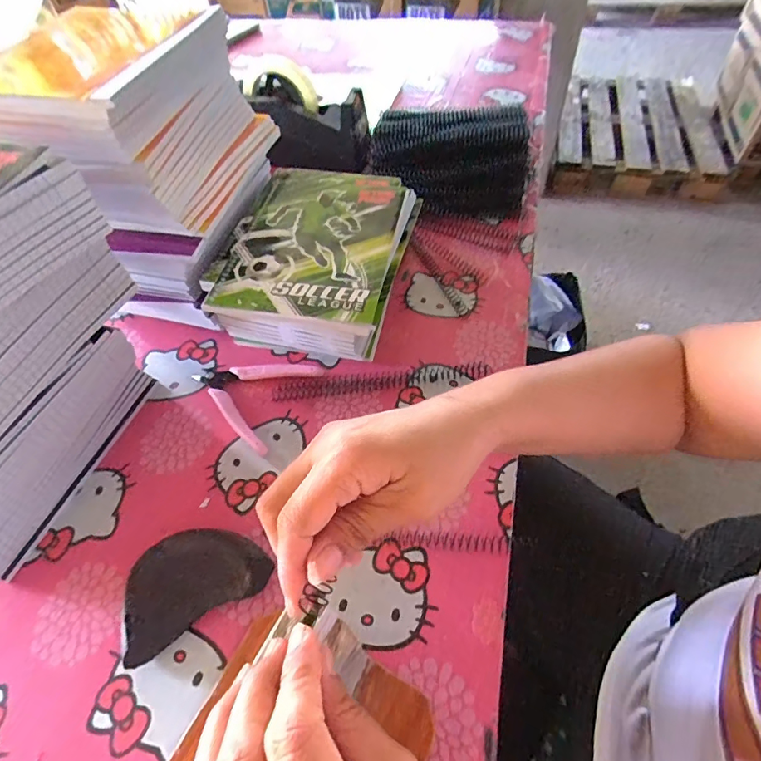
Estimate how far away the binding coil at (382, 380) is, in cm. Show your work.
Edge pixels: (275, 391), (491, 369)
Real size ≈ 21.0 cm
Size in the image = √((491 - 275)² + (391 - 369)²) = 217 px
Focal length ≈ 460 px
Depth = focal length × real size / size in the image = 460 × 21.0 / 217 = 44.5 cm
